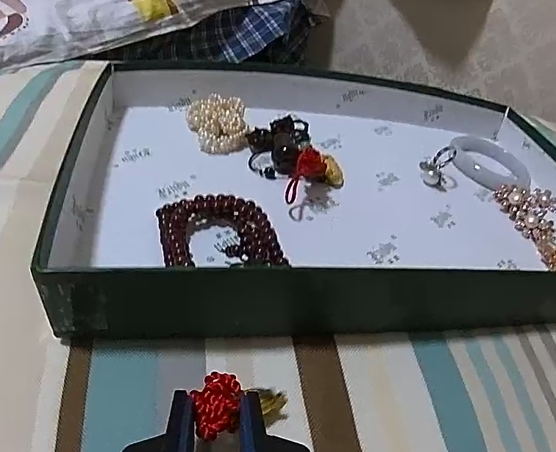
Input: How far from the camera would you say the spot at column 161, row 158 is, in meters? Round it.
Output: around 0.25 m
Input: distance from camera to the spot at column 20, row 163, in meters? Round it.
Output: around 0.23 m
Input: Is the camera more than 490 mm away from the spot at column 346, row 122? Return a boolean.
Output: false
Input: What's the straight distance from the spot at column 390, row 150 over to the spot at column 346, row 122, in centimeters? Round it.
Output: around 4 cm
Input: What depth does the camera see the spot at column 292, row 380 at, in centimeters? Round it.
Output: around 15 cm
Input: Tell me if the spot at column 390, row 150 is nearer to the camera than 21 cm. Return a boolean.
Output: false
